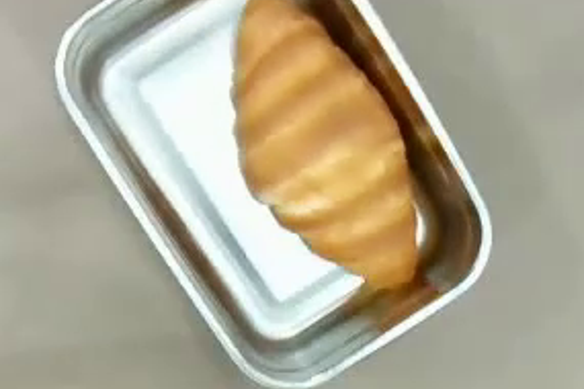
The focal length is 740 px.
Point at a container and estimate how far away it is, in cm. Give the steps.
Location: (146, 58)
Edges: (146, 232), (408, 69)
Size in the image = sqrt((408 - 146)^2 + (232 - 69)^2) = 309 px
Actual size: about 13.0 cm
Distance = focal length * actual size / size in the image = 740 * 13.0 / 309 = 31.1 cm
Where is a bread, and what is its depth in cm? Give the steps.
Location: (320, 140)
Edges: (240, 160), (396, 124)
Size in the image = sqrt((396 - 240)^2 + (160 - 124)^2) = 160 px
Actual size: about 7.0 cm
Distance = focal length * actual size / size in the image = 740 * 7.0 / 160 = 32.4 cm
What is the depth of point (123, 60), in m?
0.34
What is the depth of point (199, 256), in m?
0.36
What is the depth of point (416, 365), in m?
0.37
